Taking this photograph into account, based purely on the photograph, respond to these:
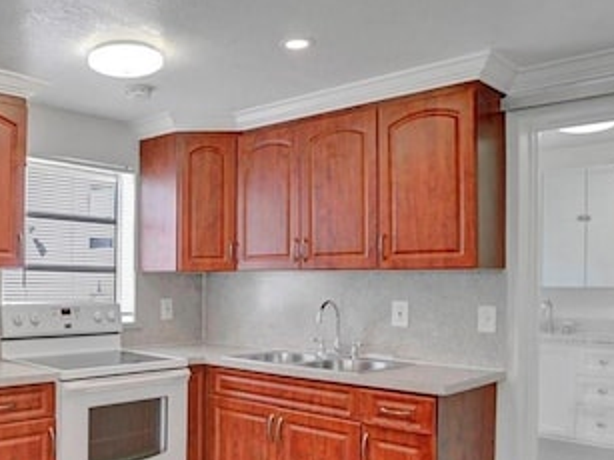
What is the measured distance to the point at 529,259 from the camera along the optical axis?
132 inches

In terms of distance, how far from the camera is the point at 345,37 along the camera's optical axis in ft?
8.89

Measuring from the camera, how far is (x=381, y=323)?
12.0 feet

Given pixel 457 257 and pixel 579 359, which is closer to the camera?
pixel 457 257

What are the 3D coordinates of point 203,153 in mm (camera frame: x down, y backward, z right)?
(-444, -3876, -615)

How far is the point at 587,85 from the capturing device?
10.3 ft

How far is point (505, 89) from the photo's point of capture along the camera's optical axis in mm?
3281

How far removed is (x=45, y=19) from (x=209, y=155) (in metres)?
1.63

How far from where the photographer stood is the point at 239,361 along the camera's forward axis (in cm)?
338

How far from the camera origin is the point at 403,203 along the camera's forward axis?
323cm

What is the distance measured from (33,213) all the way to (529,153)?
8.13ft

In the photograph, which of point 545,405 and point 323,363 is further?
point 545,405

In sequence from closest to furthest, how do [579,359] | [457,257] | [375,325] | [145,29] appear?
[145,29] → [457,257] → [375,325] → [579,359]

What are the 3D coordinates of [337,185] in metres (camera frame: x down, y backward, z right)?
(-0.22, -3.46, 0.13)

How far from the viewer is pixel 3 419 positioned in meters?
2.53

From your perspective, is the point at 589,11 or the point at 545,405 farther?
the point at 545,405

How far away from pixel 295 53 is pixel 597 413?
309 centimetres

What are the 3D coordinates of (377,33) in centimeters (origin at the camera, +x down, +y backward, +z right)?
(-73, -269, 24)

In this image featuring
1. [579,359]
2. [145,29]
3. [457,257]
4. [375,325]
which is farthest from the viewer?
[579,359]

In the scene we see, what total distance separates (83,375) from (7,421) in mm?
400

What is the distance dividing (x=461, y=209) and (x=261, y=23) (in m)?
1.21

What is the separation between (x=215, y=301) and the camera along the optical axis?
435cm

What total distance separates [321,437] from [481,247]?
43.5 inches
